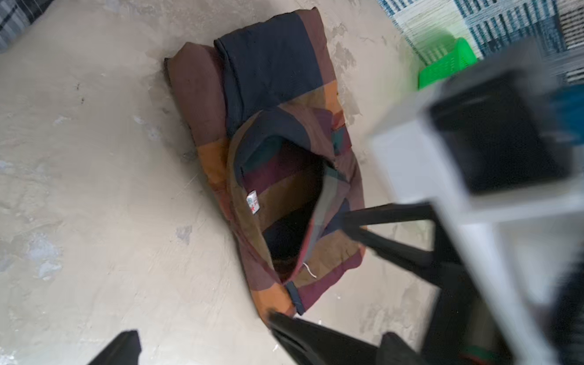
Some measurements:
Judging by eye, pixel (293, 64) is 0.309 m from the camera.
From the viewpoint of this photo, pixel (375, 293) is 0.510 m away.
The scene depth at pixel (354, 8) is 0.571 m.
The camera sees pixel (24, 235) at a depth of 0.184 m.
Comparing how far pixel (16, 100) and pixel (295, 169) are from the camera, the nearer is pixel (16, 100).
The z-distance from the camera to pixel (93, 85) is 0.226 m.
A string stretched from pixel (295, 169) to pixel (24, 235) would measure 0.236 m.
The estimated distance from pixel (93, 85) to pixel (375, 293) is 0.481 m.
